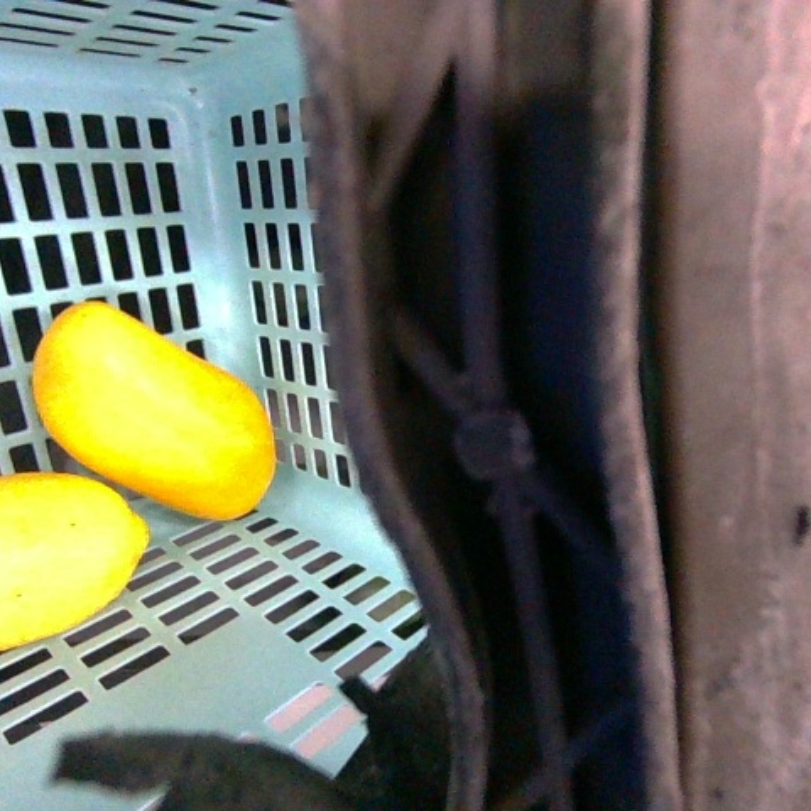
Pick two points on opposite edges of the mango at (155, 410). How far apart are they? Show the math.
Physical size ~ 5.9 cm
Edges: (114, 483), (189, 354)
Size in the image = sqrt((189 - 114)**2 + (483 - 354)**2) = 149 px
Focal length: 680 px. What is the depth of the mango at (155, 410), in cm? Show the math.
Distance = focal length * physical size / size in the image = 680 * 5.9 / 149 = 26.9 cm
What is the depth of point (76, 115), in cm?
26.5
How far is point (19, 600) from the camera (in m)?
0.23
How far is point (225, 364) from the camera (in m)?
0.34
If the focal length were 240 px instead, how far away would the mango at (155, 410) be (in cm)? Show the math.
Distance = focal length * physical size / size in the image = 240 * 5.9 / 149 = 9.5 cm
